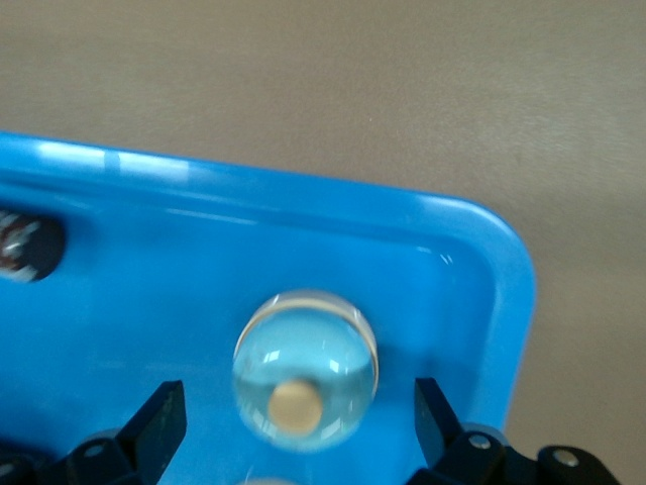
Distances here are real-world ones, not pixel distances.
The point at 499,300 and the point at 509,110: distance?
Answer:
78 millimeters.
Is the point at 415,390 further away from the camera than the point at 109,269?
Answer:
No.
How far into the scene is the bell at 307,369, counting from the camera?
Answer:
147 millimeters.
Camera distance of the point at 413,243?
Answer:
164 millimeters.
What depth does the camera see the point at 57,227 at?
Answer:
174 millimeters.
